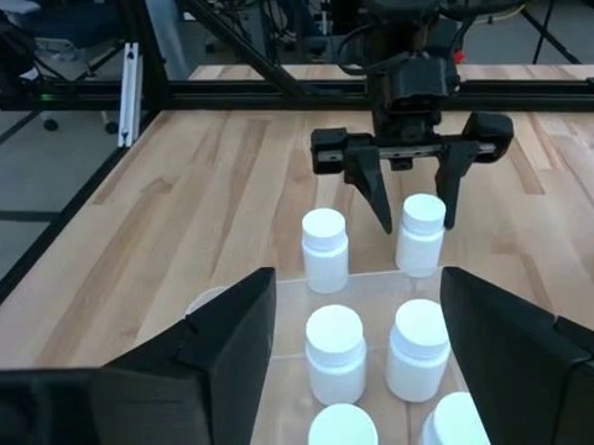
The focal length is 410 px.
From the wrist cam's point of view, where is the cap at [340, 425] relative to the gripper's aim, horizontally and vertically? Answer: left: 5 millimeters / down: 118 millimeters
Would the gripper still be short of the cap at [340, 425] after advancing 44 millimeters in the direction it points? Answer: yes
Would you say the small white pill bottle at [324, 239] is less than 100 millimeters from the gripper's fingertips? Answer: no
